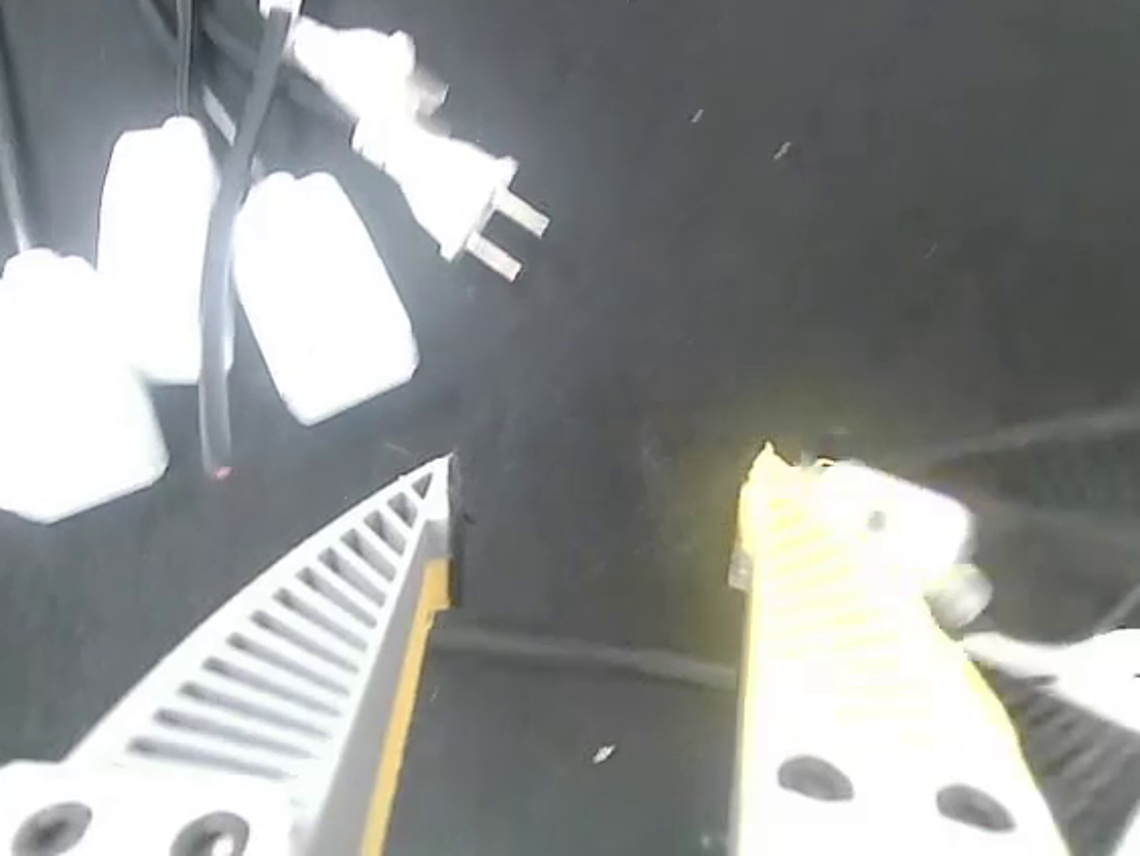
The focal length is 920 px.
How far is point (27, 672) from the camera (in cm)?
19.4
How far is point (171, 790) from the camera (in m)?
0.070
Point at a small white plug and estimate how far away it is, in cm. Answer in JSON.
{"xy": [455, 185], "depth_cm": 21.8}
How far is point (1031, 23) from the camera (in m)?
0.265
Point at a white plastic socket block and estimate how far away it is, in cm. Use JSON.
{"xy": [72, 441], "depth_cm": 18.8}
